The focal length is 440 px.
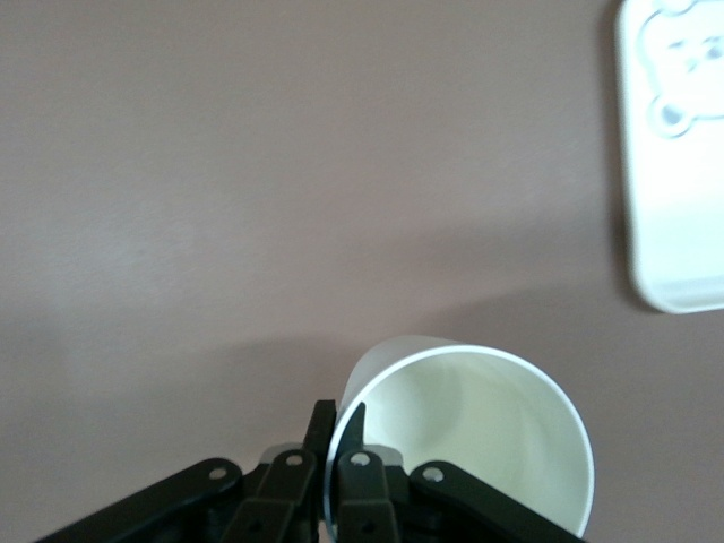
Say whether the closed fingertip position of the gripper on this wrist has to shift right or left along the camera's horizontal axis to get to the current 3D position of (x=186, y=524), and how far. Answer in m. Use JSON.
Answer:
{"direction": "left", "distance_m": 0.031}

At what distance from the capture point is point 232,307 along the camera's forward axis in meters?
0.286

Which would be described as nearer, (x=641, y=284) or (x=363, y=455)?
(x=363, y=455)

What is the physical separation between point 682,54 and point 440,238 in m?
0.201

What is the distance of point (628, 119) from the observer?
288 mm

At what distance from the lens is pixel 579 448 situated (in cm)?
14.7

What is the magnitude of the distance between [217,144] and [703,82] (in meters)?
0.323

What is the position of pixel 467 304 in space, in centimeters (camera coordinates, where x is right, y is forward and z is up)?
(6.9, 29.5, -1.9)

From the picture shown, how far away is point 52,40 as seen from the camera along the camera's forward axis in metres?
0.269

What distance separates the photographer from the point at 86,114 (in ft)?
0.895

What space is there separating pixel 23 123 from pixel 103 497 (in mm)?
247

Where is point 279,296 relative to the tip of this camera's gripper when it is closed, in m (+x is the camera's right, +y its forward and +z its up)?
(-0.046, 0.123, 0.049)

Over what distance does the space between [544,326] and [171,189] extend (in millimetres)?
263

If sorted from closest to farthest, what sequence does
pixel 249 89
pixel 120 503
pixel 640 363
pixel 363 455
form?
pixel 120 503
pixel 363 455
pixel 249 89
pixel 640 363

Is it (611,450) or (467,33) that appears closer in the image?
(467,33)

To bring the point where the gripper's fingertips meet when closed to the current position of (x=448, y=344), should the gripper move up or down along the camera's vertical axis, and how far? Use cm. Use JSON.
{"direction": "up", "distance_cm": 3.8}

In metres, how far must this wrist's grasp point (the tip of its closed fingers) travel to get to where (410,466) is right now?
0.060

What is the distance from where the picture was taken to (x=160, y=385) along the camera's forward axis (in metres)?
0.287

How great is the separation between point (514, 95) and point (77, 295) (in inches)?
12.30

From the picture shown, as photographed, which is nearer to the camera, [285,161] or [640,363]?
[285,161]

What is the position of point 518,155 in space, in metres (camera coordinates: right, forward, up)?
(0.101, 0.289, 0.080)

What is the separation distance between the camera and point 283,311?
28.8cm

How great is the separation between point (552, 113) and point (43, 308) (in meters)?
0.355

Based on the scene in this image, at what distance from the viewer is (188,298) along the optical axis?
0.933 ft

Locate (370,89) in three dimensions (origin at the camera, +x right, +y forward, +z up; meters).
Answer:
(0.003, 0.281, 0.120)

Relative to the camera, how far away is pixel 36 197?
275 mm

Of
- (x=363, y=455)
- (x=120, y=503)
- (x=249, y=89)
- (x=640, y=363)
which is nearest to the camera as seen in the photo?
(x=120, y=503)
